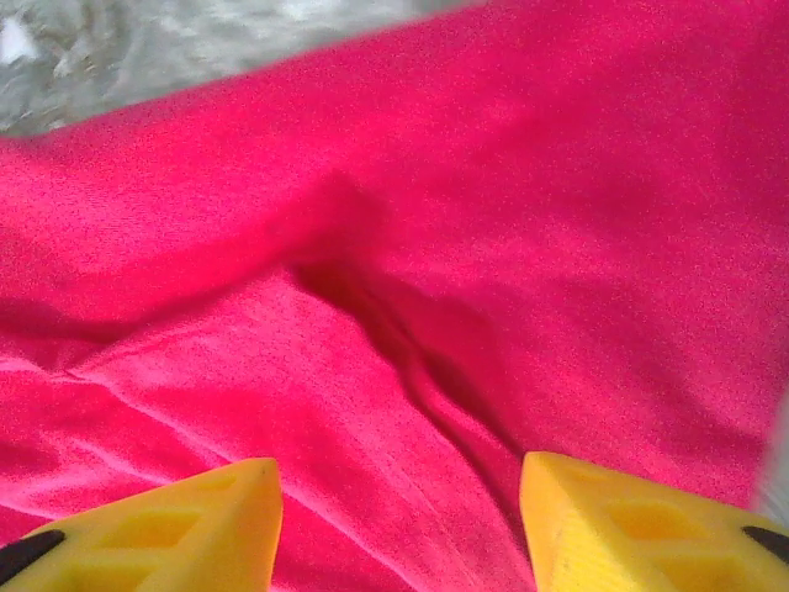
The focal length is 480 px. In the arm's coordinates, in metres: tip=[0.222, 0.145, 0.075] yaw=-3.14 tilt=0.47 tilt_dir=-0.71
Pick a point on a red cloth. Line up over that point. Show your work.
Red cloth: pixel (403, 259)
Where the gripper would land: (460, 397)
Gap right in the image ≈ -0.018 m
Gap up in the image ≈ 0.039 m
Image right, in the arm's axes = (cos(yaw), sin(yaw)) = (cos(-3.14), sin(-3.14)) = (-1.000, -0.002)
Image up, in the arm's axes = (-sin(yaw), cos(yaw)) = (0.002, -1.000)
Move = gap right · image right + gap up · image up = -0.018 · (-1.000, -0.002) + 0.039 · (0.002, -1.000) = (0.018, -0.039) m
New position = tip + move = (0.222, 0.145) + (0.018, -0.039) = (0.240, 0.106) m
Length of the move = √(0.018² + (-0.039)²) = 0.043 m
Lined up before moving (within 0.02 m)? 0.043 ≥ 0.02, so no
